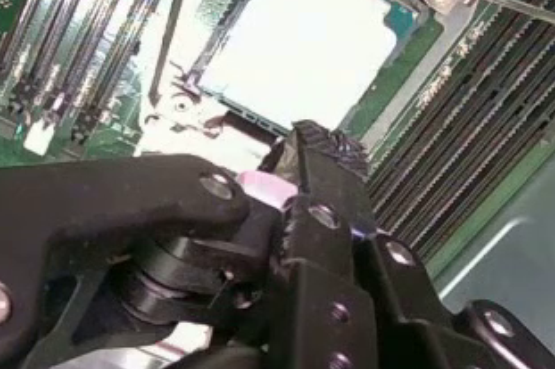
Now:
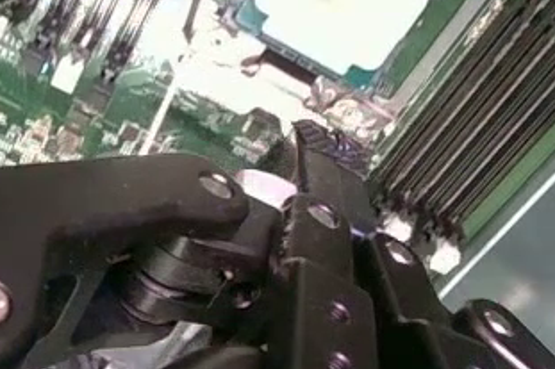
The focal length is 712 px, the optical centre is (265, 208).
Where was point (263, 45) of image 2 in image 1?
[225, 108]
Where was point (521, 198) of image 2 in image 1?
[476, 247]
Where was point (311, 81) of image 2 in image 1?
[271, 141]
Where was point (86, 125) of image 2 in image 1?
hidden
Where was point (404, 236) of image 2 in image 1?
hidden
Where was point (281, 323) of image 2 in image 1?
on the gripper
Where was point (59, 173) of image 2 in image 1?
on the gripper
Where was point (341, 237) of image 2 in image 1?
on the gripper
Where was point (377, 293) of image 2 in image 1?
on the gripper
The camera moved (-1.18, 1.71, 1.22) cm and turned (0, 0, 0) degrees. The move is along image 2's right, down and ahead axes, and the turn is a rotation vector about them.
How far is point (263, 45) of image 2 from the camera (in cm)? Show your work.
In image 1: (225, 108)
Lens distortion: small
Without the rotation = (225, 108) rotated by (0, 0, 0) degrees = (225, 108)
Disparity in y = 108 − 45 = 63 px
Pixels from centre = 108 − 208 = -100 px
Depth = (focal length × move down − pixels from centre × move ahead) ÷ disparity = (712 × 1.71 − (-100) × 1.22) ÷ 63 = (1217.52 − (-122)) ÷ 63 = 1339.52 ÷ 63 = 21.3 cm
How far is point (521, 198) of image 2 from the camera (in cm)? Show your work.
In image 1: (476, 247)
Lens distortion: small
Without the rotation = (476, 247) rotated by (0, 0, 0) degrees = (476, 247)
Disparity in y = 247 − 198 = 49 px
Pixels from centre = 247 − 208 = 39 px
Depth = (focal length × move down − pixels from centre × move ahead) ÷ disparity = (712 × 1.71 − 39 × 1.22) ÷ 49 = (1217.52 − 47.58) ÷ 49 = 1169.94 ÷ 49 = 23.9 cm
